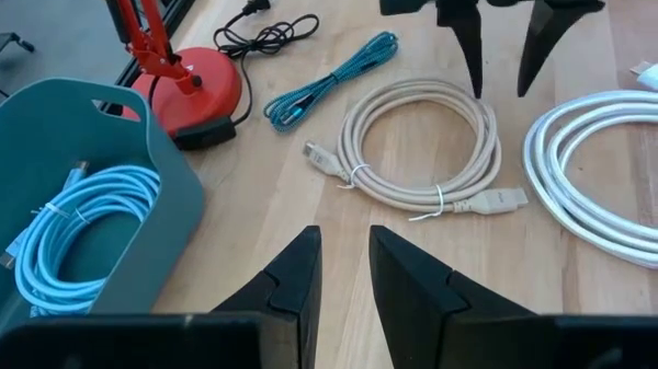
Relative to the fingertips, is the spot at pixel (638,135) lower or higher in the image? Higher
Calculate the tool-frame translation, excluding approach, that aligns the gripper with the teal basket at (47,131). Left by 10.9 inches and down by 1.0 inches
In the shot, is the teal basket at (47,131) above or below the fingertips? Above
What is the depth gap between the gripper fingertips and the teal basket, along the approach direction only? Around 10.0 inches
